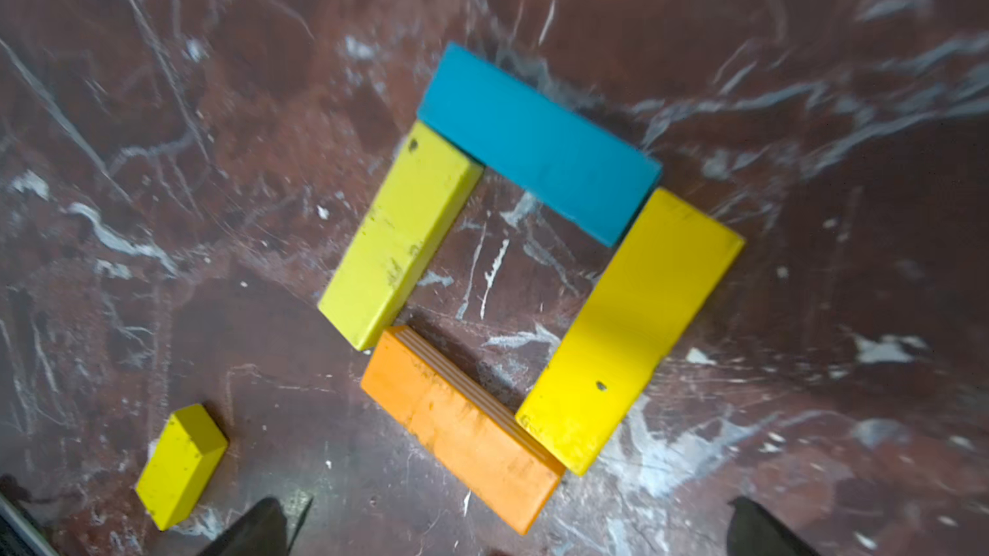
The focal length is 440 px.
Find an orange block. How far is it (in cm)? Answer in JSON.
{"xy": [454, 417], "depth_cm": 17.1}
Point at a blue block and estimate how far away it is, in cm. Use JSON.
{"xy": [580, 169], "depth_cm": 14.8}
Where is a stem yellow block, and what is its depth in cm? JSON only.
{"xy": [188, 452], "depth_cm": 23.2}
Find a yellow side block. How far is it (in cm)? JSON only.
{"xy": [676, 254], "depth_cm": 13.8}
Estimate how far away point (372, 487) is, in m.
0.206
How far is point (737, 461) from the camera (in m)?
0.147
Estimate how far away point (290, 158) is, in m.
0.218
